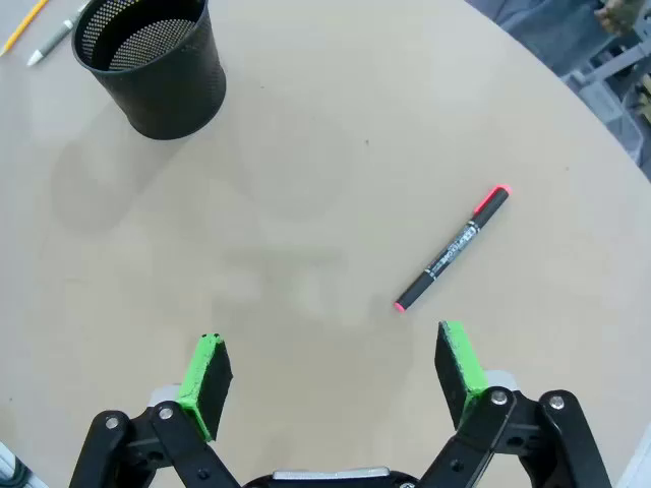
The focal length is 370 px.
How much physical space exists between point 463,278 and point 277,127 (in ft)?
0.57

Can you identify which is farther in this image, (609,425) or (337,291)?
(609,425)

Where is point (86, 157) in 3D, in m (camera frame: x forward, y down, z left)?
(0.231, -0.071, 0.180)

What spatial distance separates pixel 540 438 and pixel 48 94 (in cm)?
37.8

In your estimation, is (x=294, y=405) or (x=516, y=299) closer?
(x=294, y=405)

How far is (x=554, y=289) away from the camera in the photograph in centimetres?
27.5

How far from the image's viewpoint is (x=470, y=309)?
0.26m

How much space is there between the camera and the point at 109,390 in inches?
8.58

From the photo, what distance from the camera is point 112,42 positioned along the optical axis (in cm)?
18.2

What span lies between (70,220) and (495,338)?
0.33 metres

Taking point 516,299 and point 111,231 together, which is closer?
point 111,231

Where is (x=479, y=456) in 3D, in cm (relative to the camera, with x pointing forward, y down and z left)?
(7.0, 4.7, -3.5)

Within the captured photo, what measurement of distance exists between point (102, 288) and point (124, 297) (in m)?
0.02

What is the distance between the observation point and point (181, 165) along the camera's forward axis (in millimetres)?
241

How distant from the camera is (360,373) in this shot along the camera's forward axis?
0.803 ft

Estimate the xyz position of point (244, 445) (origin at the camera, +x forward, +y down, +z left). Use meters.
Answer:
(0.229, 0.135, 0.057)

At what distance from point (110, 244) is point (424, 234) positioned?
0.23 meters

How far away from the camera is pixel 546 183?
11.14 inches

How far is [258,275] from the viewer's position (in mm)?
242

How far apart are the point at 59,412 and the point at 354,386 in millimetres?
227

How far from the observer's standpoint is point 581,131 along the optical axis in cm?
29.7
